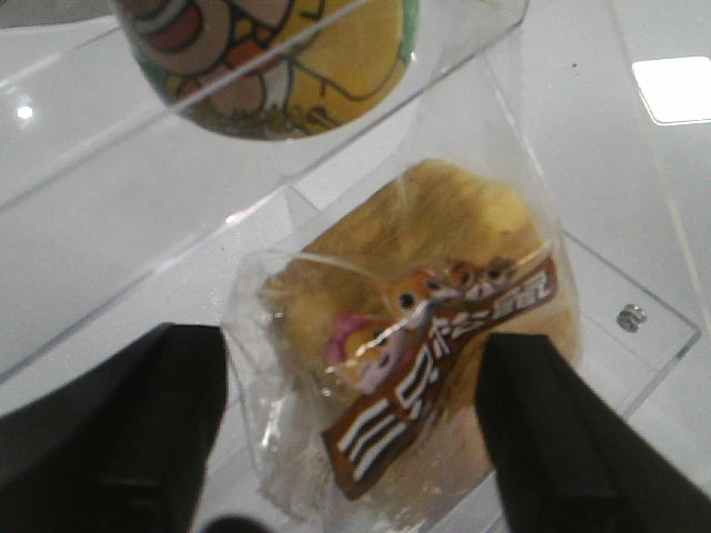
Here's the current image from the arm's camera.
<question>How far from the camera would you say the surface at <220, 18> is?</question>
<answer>160 millimeters</answer>
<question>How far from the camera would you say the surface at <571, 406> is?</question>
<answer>86 millimeters</answer>
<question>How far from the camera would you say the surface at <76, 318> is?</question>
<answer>319 millimeters</answer>
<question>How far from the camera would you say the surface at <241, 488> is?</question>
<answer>261 millimeters</answer>
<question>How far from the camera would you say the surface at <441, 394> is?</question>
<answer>113 millimeters</answer>
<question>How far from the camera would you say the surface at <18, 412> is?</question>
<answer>76 millimeters</answer>
